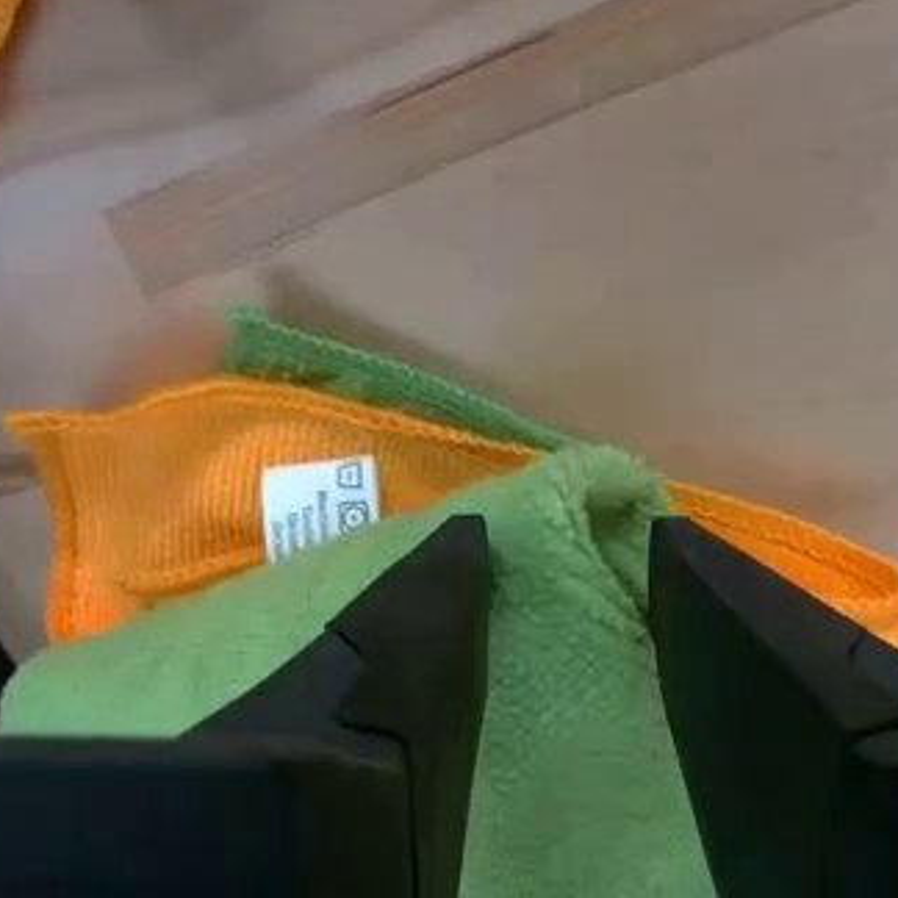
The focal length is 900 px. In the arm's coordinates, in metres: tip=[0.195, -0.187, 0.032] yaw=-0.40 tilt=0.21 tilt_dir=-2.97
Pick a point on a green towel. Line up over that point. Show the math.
Green towel: at (569, 627)
Where the gripper would land: (579, 563)
Error right in the picture: about 0.000 m
Error up in the picture: about -0.004 m
Picture right, in the arm's axes = (cos(yaw), sin(yaw)) = (cos(-0.40), sin(-0.40)) = (0.921, -0.389)
Picture up, in the arm's axes = (-sin(yaw), cos(yaw)) = (0.389, 0.921)
Move = error right * picture right + error up * picture up = 0.000 * (0.921, -0.389) + (-0.004) * (0.389, 0.921) = (-0.002, -0.004) m
New position = tip + move = (0.195, -0.187) + (-0.002, -0.004) = (0.193, -0.191) m
Length of the move = sqrt((-0.002)^2 + (-0.004)^2) = 0.004 m
Lined up before the move (within 0.02 m)? 0.004 < 0.02, so yes
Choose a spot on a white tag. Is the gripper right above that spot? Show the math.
White tag: at (322, 503)
Where the gripper would land: (579, 563)
Error right in the picture: about -0.047 m
Error up in the picture: about -0.018 m, after correcting for the viewing angle (in raw pixels, the point is above the landing spot)
Picture right, in the arm's axes = (cos(yaw), sin(yaw)) = (cos(-0.40), sin(-0.40)) = (0.921, -0.389)
Picture up, in the arm's axes = (-sin(yaw), cos(yaw)) = (0.389, 0.921)
Move = error right * picture right + error up * picture up = -0.047 * (0.921, -0.389) + (-0.018) * (0.389, 0.921) = (-0.050, 0.002) m
New position = tip + move = (0.195, -0.187) + (-0.050, 0.002) = (0.145, -0.185) m
Length of the move = sqrt((-0.050)^2 + 0.002^2) = 0.050 m
Lined up (within 0.02 m)? 0.050 >= 0.02, so no
